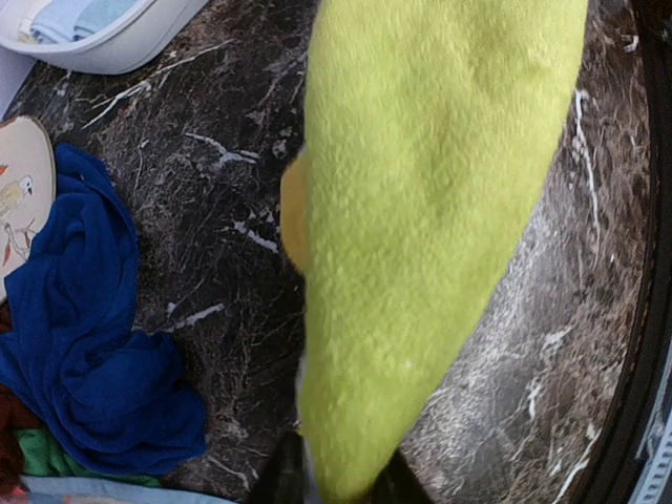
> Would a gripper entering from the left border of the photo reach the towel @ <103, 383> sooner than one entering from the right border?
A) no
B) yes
B)
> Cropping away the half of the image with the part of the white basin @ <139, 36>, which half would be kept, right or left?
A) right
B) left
A)
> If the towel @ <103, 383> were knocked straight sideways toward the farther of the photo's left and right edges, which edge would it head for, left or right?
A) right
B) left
A)
